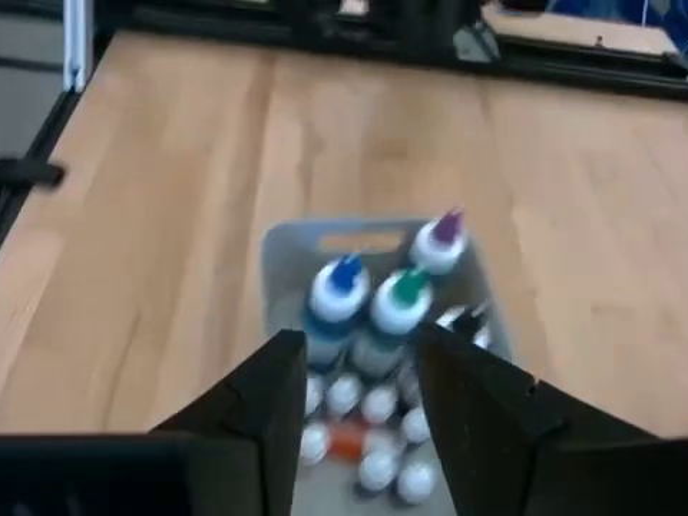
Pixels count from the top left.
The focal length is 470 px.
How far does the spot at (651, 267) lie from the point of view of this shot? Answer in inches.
16.8
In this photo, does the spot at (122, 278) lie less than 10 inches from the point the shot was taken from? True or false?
False.
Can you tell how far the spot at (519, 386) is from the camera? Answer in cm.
7.4
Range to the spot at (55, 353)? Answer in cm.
29.4
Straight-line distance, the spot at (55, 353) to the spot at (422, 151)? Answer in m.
0.361
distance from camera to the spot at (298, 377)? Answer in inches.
3.3
